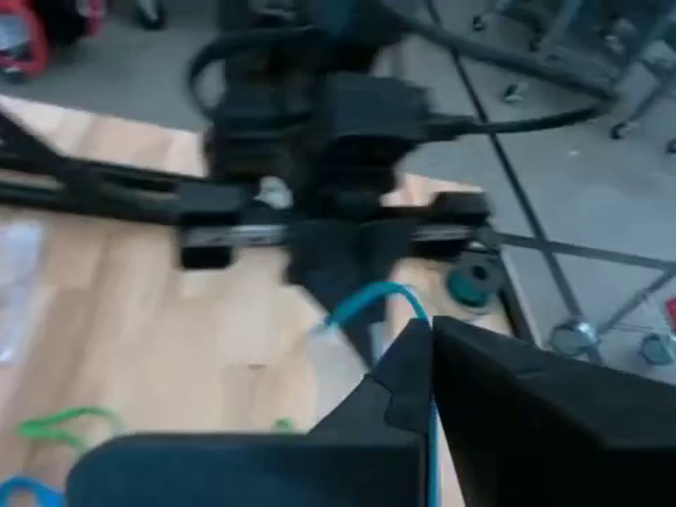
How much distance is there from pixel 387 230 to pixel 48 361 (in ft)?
1.141

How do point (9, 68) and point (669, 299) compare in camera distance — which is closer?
point (669, 299)

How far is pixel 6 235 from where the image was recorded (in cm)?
49.1

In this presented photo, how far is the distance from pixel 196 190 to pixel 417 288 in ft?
1.351

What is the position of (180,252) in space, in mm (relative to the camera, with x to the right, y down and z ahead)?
(-79, 0, 244)

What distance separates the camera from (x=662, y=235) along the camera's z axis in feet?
7.443

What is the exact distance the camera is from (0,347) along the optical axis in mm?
422

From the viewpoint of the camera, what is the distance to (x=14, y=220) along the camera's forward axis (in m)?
0.506

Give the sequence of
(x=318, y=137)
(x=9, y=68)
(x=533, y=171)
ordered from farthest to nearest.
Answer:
(x=533, y=171) → (x=9, y=68) → (x=318, y=137)

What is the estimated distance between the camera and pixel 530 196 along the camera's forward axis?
7.060 ft

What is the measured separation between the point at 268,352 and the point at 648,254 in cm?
230.4

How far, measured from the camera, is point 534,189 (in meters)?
2.215

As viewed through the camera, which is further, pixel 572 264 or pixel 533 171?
pixel 533 171

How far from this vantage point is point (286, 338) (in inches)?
19.51

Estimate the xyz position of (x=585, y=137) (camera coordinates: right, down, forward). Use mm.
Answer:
(1604, -755, 2799)

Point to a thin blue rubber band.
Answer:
[378, 289]

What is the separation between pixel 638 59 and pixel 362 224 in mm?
3384

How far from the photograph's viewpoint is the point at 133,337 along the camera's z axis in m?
0.456
